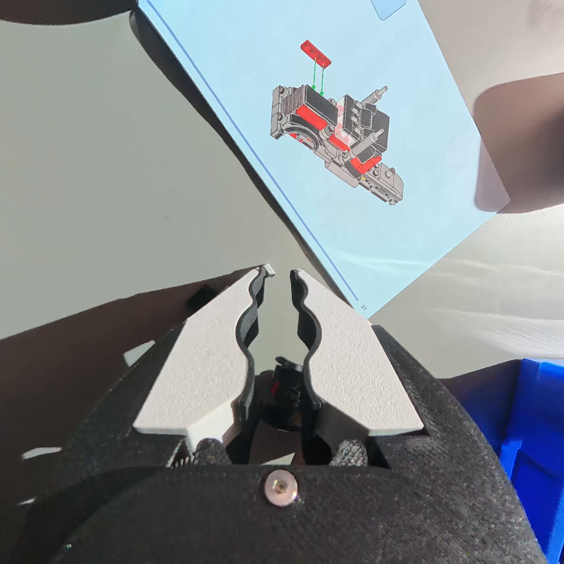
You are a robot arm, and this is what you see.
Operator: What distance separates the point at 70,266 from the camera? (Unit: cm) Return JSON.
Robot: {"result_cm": 14.2}
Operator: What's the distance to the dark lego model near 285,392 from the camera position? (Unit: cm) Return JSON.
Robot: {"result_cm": 14.5}
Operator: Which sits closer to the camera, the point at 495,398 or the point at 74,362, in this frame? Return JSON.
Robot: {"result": "point at 74,362"}
